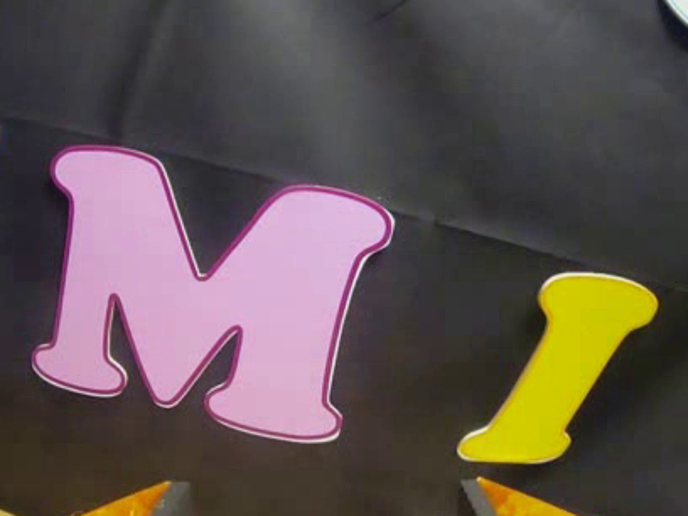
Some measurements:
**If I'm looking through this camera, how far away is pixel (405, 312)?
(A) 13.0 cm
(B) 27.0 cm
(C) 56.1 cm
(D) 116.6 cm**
C

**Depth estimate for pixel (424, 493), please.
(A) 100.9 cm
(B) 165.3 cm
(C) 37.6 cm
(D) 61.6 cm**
D

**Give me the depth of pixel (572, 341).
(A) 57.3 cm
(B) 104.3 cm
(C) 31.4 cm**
A

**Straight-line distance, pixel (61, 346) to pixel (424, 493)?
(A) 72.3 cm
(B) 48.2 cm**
B

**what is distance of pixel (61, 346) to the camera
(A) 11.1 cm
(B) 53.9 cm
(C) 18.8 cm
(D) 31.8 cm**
B

